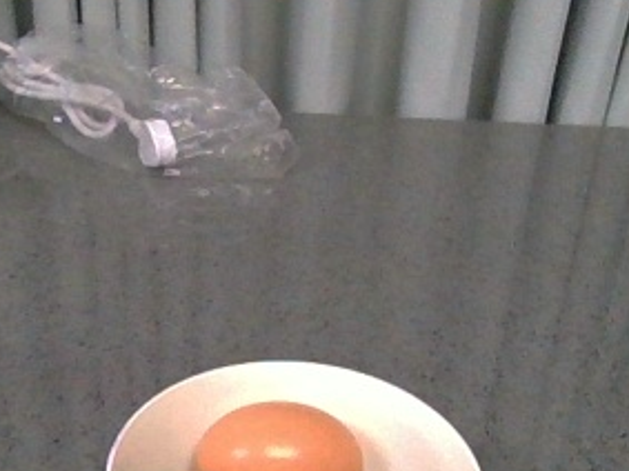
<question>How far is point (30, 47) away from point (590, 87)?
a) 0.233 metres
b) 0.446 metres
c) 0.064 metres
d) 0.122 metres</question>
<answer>b</answer>
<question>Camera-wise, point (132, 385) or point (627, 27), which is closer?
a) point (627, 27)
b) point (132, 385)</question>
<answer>b</answer>
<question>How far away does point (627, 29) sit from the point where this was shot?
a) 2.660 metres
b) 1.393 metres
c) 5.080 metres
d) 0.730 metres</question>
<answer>d</answer>
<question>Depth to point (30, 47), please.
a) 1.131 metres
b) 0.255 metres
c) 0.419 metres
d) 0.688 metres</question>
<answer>d</answer>
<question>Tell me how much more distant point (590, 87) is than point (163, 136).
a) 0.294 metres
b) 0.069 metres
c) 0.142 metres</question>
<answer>c</answer>
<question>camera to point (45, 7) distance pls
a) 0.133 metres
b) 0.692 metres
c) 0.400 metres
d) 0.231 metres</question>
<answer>b</answer>
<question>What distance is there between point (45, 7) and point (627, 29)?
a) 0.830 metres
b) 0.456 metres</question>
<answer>b</answer>
